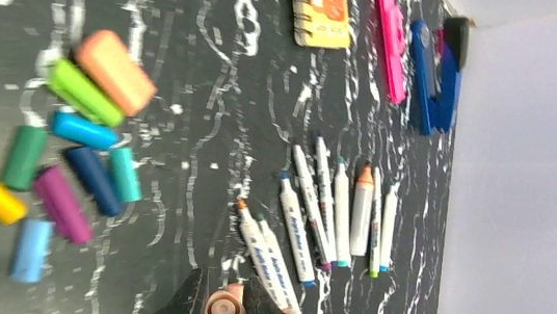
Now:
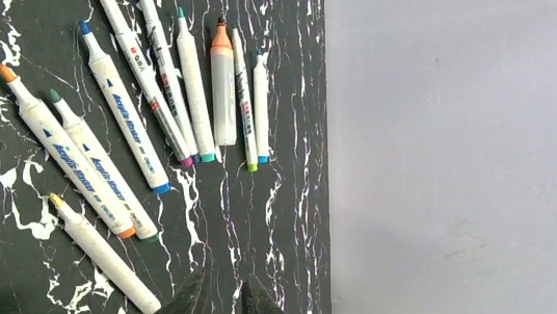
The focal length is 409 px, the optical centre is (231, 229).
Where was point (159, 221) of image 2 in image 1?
[300, 306]
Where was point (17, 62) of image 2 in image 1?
[246, 196]
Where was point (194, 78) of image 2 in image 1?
[342, 205]
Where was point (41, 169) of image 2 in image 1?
[243, 261]
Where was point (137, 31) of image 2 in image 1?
[311, 173]
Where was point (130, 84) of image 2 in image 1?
[301, 209]
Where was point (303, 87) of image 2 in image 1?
[426, 210]
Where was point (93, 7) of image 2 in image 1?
[290, 161]
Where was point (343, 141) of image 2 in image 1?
[458, 259]
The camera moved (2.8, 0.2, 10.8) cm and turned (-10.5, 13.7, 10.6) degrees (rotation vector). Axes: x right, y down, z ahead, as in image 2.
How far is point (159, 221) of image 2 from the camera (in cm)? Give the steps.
Same point in image 1: (300, 306)
Lens distortion: small
With the camera's turn undone = (300, 306) rotated by (10.5, -13.7, -10.6) degrees = (207, 225)
Parallax in x = 207 - 159 = 48 px
Pixels from centre = 207 - 231 = -24 px
Depth = (focal length * move right - pixels from centre * move ahead) / parallax = (409 * 2.8 - (-24) * 10.8) / 48 = (1145.2 - (-259.2)) / 48 = 1404.4 / 48 = 29.3 cm
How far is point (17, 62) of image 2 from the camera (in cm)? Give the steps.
Same point in image 1: (246, 196)
Lens distortion: small
With the camera's turn undone = (246, 196) rotated by (10.5, -13.7, -10.6) degrees = (132, 124)
Parallax in x = 132 - 17 = 115 px
Pixels from centre = 132 - 231 = -99 px
Depth = (focal length * move right - pixels from centre * move ahead) / parallax = (409 * 2.8 - (-99) * 10.8) / 115 = (1145.2 - (-1069.2)) / 115 = 2214.4 / 115 = 19.3 cm
